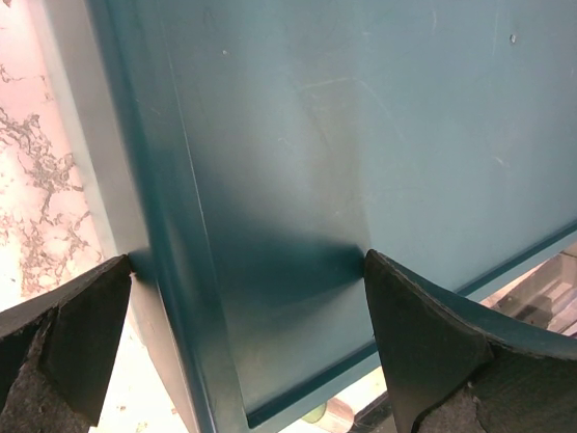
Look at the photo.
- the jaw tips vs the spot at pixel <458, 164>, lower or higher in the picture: lower
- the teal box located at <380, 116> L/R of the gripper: right
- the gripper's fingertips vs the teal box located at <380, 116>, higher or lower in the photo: lower
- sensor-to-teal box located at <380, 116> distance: 13.6 cm
